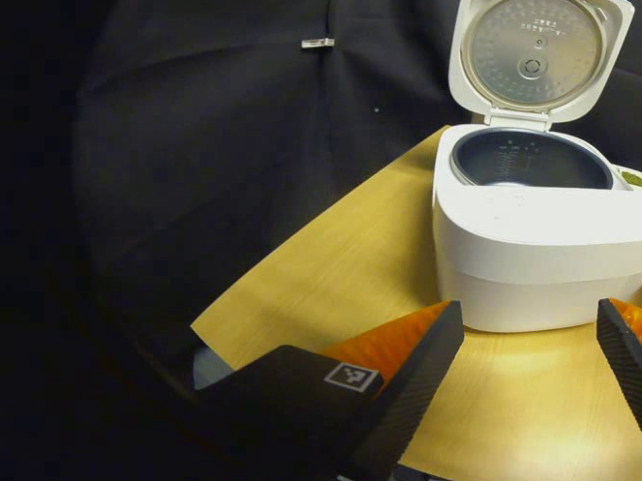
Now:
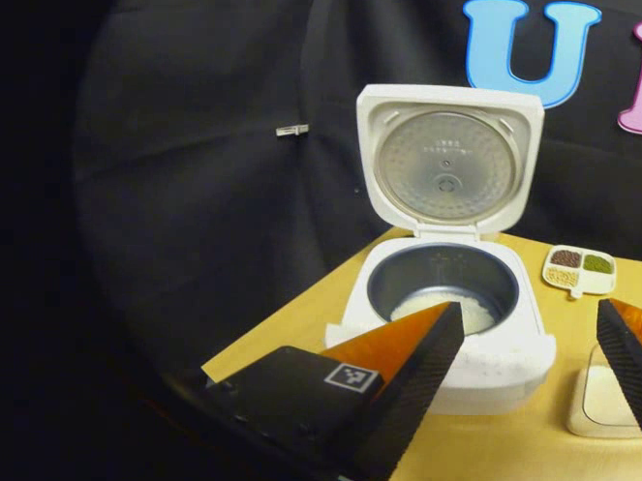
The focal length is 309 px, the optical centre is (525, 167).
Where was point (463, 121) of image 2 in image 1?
[563, 4]
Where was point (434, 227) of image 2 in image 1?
[507, 113]
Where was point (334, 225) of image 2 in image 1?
[349, 145]
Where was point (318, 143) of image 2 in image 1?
[343, 58]
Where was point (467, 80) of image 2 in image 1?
hidden
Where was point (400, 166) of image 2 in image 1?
[489, 46]
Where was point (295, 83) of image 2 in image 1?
out of view
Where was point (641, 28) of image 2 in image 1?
out of view
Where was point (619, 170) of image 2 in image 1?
out of view
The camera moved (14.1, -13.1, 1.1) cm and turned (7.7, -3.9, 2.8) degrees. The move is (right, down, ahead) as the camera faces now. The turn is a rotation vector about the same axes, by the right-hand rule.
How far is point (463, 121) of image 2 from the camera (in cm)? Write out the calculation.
Match in image 1: (563, 4)
Lens distortion: too large to triangulate
Depth ≈ 37.3 cm
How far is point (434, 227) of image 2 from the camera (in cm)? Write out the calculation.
Match in image 1: (507, 113)
Lens distortion: too large to triangulate
Depth ≈ 44.4 cm
